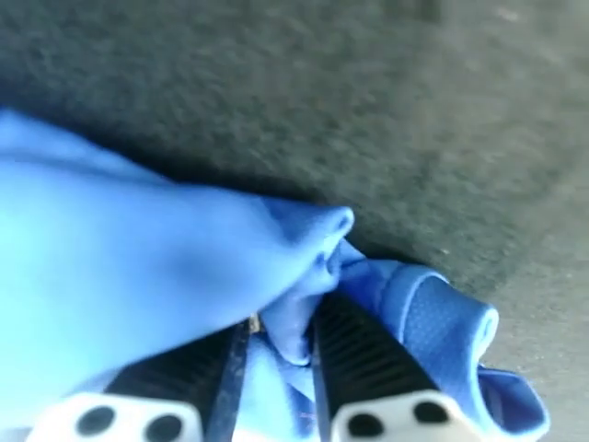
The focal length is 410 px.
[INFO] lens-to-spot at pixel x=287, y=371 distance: 0.121 m
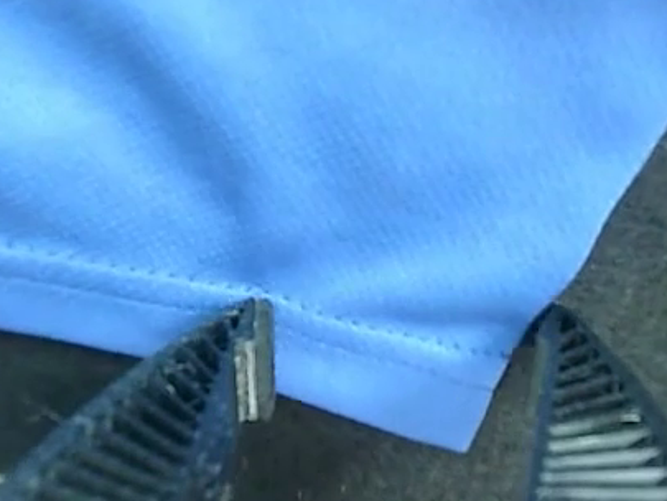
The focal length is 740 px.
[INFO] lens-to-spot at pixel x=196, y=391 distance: 0.104 m
